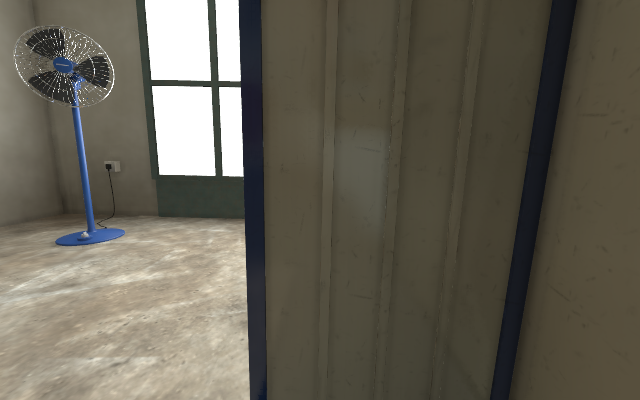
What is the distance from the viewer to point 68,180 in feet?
7.037

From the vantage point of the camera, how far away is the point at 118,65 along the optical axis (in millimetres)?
1986

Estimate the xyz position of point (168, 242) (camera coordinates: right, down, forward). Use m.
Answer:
(-0.923, 0.259, 1.537)

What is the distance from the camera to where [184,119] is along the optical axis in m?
2.038

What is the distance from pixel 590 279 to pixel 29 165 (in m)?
3.012

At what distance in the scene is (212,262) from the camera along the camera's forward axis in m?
1.266

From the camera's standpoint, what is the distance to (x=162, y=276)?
3.641 ft

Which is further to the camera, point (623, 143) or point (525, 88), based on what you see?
point (525, 88)

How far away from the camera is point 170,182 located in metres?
2.105

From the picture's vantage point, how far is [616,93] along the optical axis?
0.675 feet

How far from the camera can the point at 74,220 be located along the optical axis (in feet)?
6.507

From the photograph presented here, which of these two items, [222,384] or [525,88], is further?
[222,384]

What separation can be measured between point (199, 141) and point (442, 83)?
7.062 feet

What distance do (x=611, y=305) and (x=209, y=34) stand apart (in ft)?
7.904

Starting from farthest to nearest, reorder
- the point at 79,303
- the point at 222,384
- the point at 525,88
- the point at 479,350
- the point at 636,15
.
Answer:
the point at 79,303, the point at 222,384, the point at 479,350, the point at 525,88, the point at 636,15

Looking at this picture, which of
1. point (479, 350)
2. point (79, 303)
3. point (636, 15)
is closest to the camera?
point (636, 15)

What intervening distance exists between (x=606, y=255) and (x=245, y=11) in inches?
15.28

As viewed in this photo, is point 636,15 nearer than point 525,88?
Yes

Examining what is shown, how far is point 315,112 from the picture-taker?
0.263 meters

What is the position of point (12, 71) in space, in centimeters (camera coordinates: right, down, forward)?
(-220.6, -92.2, 181.1)

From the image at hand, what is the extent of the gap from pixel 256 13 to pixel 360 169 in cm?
18.4

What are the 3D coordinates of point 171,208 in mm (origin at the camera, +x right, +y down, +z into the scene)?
(-1260, 72, 2142)

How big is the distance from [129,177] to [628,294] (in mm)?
2691
